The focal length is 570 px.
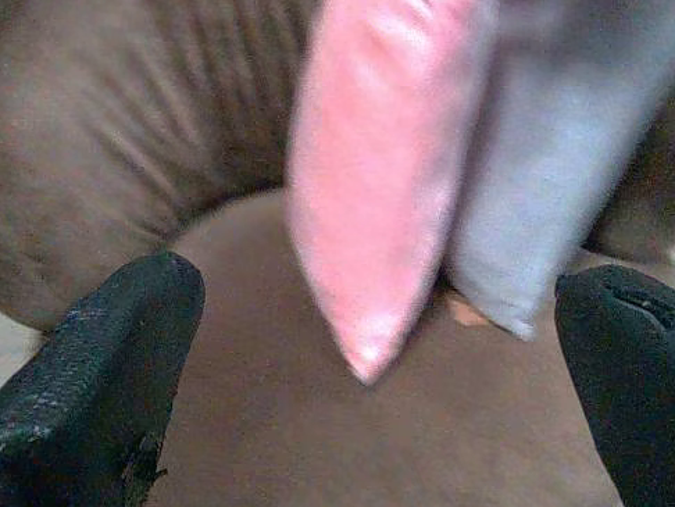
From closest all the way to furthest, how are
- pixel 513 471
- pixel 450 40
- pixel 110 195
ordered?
pixel 450 40 < pixel 513 471 < pixel 110 195

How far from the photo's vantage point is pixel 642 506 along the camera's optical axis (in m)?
0.080

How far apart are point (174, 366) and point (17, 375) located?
2.5 cm

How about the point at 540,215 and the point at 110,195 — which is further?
the point at 110,195

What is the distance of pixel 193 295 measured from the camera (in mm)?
99

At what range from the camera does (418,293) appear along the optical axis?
0.527 metres

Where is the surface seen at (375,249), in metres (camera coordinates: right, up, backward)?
(0.035, 0.003, -0.500)

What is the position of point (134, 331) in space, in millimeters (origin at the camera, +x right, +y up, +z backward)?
(-26, -10, -72)

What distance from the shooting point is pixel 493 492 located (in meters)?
0.504

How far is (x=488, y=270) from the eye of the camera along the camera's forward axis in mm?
562

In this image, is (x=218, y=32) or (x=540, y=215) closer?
(x=540, y=215)

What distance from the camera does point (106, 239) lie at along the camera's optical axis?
2.116ft

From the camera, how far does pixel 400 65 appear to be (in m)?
0.420

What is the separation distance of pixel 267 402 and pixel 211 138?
353mm

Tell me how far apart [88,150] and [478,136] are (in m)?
0.418

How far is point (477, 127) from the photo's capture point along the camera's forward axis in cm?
53.2

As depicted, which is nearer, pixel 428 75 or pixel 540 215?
pixel 428 75

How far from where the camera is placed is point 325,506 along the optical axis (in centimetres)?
50.5

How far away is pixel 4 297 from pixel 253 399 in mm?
290

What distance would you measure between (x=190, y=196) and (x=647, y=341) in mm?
719

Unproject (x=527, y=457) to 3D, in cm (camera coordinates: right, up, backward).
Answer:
(17.3, -18.7, -51.9)

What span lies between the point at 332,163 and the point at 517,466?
31.9 cm

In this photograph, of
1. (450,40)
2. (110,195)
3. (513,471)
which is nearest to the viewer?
(450,40)
